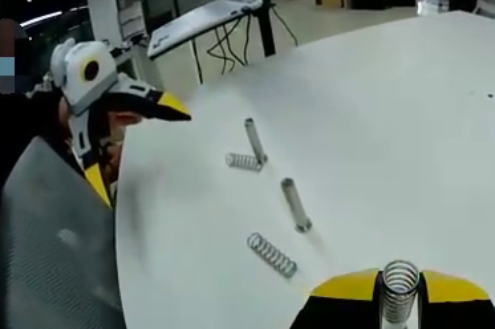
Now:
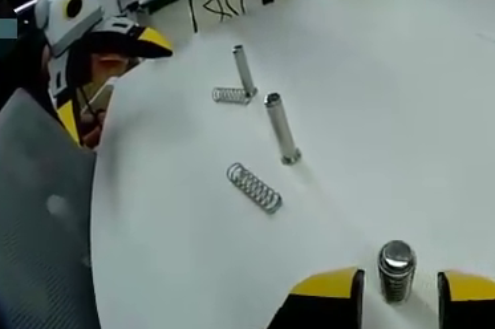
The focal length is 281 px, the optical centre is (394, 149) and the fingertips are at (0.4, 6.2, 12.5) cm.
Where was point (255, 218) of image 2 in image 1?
[274, 281]
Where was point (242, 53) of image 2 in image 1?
[252, 126]
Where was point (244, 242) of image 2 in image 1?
[267, 300]
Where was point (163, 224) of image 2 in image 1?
[190, 282]
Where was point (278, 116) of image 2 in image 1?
[291, 193]
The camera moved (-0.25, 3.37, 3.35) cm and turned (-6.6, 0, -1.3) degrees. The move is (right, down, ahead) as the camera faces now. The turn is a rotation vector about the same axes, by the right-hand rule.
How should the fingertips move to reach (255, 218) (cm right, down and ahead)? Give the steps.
In image 1: (274, 281)
Lens distortion: too large to triangulate
Depth by eye ~ 17.4 cm
Right of the camera ~ -9.7 cm
Down from the camera ~ 4.7 cm
Offset = (right, down, depth) - fingertips = (-9.7, 4.7, 17.4) - (0.4, 6.2, 12.5) = (-10.1, -1.5, 4.9) cm
If I closed now, would that point be between the fingertips? no
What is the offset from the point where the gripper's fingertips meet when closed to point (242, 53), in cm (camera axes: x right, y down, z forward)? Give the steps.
In image 1: (252, 126)
Lens distortion: too large to triangulate
Depth by eye ~ 24.2 cm
Right of the camera ~ -15.4 cm
Down from the camera ~ -9.7 cm
Offset = (right, down, depth) - fingertips = (-15.4, -9.7, 24.2) - (0.4, 6.2, 12.5) = (-15.8, -15.9, 11.7) cm
If I closed now, would that point be between the fingertips? no
